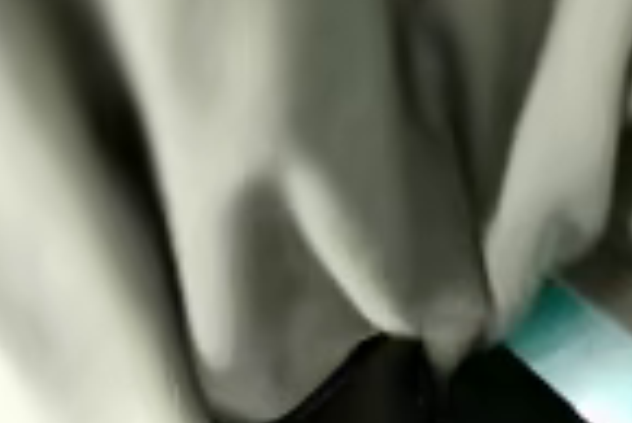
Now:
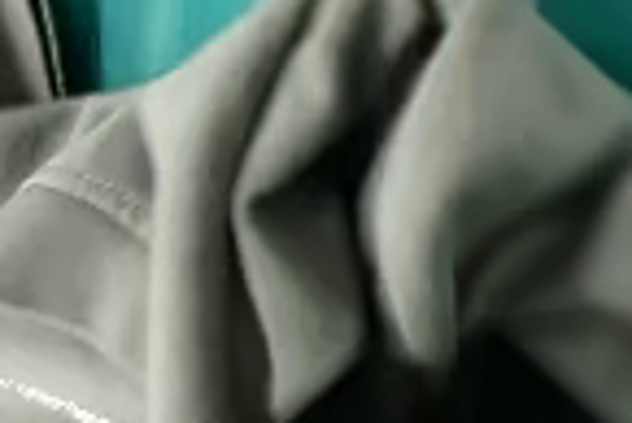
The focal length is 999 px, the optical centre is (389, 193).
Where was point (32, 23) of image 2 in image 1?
out of view
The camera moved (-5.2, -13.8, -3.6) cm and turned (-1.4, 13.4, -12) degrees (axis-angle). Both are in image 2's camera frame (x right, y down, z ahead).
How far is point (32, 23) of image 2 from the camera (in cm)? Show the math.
In image 1: out of view, so can't triangulate
Estimated depth ≈ 22.0 cm
